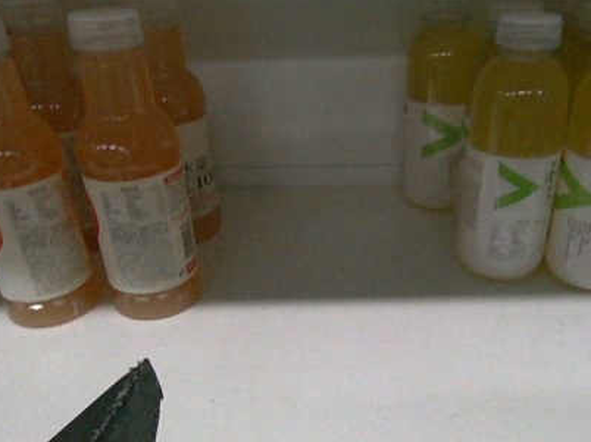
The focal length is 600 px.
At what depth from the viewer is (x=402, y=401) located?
328mm

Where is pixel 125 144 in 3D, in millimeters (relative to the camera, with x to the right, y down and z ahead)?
(-100, -45, 366)

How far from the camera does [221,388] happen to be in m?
0.350

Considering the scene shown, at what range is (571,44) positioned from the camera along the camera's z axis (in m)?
0.395

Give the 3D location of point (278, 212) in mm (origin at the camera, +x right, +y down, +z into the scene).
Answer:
(-14, -8, 546)

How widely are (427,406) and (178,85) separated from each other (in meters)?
0.296

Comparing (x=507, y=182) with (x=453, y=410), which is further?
(x=507, y=182)

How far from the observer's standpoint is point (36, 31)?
1.434ft

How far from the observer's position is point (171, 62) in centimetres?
45.4

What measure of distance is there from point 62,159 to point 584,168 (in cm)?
33.5

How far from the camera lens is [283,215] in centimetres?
54.0

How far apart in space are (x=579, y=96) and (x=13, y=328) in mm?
406

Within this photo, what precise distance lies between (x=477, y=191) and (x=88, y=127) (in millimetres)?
255

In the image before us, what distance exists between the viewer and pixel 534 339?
369 mm

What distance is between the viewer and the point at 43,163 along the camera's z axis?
376mm

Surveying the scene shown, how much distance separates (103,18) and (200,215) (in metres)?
0.189

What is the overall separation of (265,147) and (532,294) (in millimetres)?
285

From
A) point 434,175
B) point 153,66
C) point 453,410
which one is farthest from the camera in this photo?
point 434,175

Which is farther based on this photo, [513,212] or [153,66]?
[153,66]

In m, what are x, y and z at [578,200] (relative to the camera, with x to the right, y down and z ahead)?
(0.190, -0.014, 0.383)

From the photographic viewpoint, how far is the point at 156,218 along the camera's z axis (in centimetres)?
38.2

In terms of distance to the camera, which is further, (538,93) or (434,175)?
(434,175)

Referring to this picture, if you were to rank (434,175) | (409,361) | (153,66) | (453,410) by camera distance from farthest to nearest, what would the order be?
1. (434,175)
2. (153,66)
3. (409,361)
4. (453,410)
